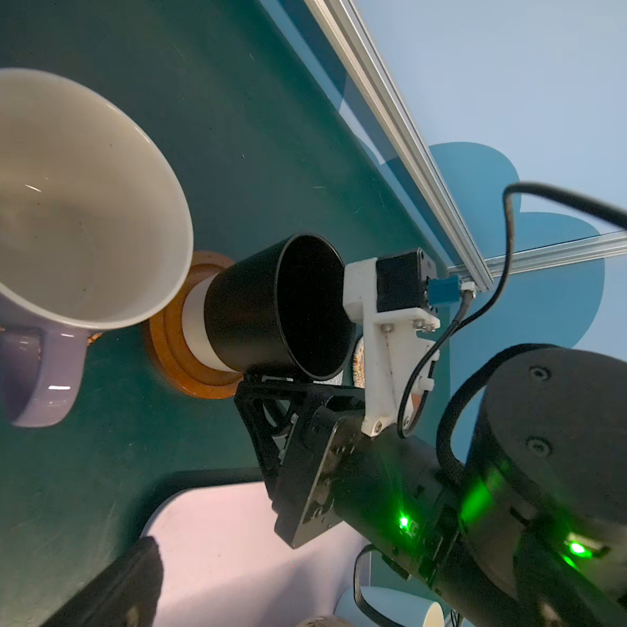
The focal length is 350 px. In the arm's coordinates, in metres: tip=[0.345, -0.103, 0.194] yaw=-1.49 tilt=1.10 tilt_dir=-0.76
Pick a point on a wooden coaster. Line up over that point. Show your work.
Wooden coaster: at (203, 382)
Going straight down, the gripper lands at: (60, 480)
Gap right in the image ≈ 0.078 m
Gap up in the image ≈ 0.054 m
Image right, in the arm's axes = (cos(yaw), sin(yaw)) = (cos(-1.49), sin(-1.49)) = (0.081, -0.997)
Image up, in the arm's axes = (-sin(yaw), cos(yaw)) = (0.997, 0.081)
Move = gap right × image right + gap up × image up = 0.078 × (0.081, -0.997) + 0.054 × (0.997, 0.081) = (0.060, -0.073) m
New position = tip + move = (0.345, -0.103) + (0.060, -0.073) = (0.405, -0.176) m
Length of the move = √(0.060² + (-0.073)²) = 0.094 m
Lined up before the move (within 0.02 m)? 0.094 ≥ 0.02, so no
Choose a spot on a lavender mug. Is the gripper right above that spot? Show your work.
Lavender mug: at (49, 246)
Going straight down, the gripper lands at: (60, 480)
Gap right in the image ≈ -0.021 m
Gap up in the image ≈ 0.117 m
Image right, in the arm's axes = (cos(yaw), sin(yaw)) = (cos(-1.49), sin(-1.49)) = (0.081, -0.997)
Image up, in the arm's axes = (-sin(yaw), cos(yaw)) = (0.997, 0.081)
Move = gap right × image right + gap up × image up = -0.021 × (0.081, -0.997) + 0.117 × (0.997, 0.081) = (0.115, 0.030) m
New position = tip + move = (0.345, -0.103) + (0.115, 0.030) = (0.460, -0.073) m
Length of the move = √(0.115² + 0.030²) = 0.119 m
Lined up (within 0.02 m)? 0.119 ≥ 0.02, so no
